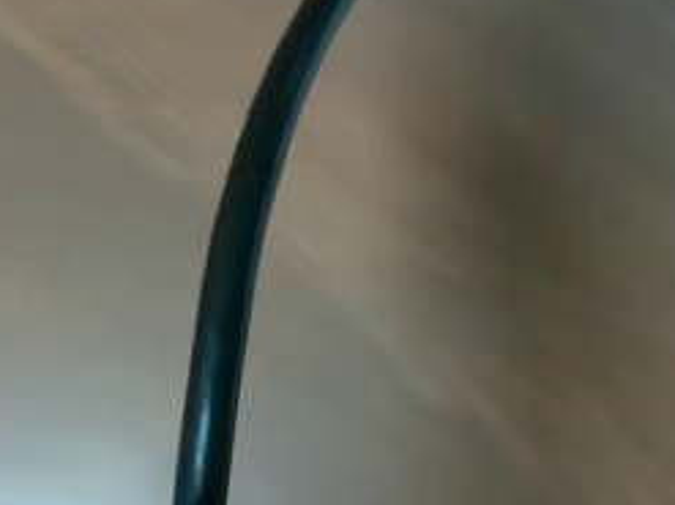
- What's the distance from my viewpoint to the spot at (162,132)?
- 41.1 cm.
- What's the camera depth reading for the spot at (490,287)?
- 41.8 cm.
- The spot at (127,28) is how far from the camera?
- 41.9 cm.
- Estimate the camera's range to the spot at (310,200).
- 41.4 cm.
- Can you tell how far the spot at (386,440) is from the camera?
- 39.9 cm.
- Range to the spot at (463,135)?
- 43.0 cm.
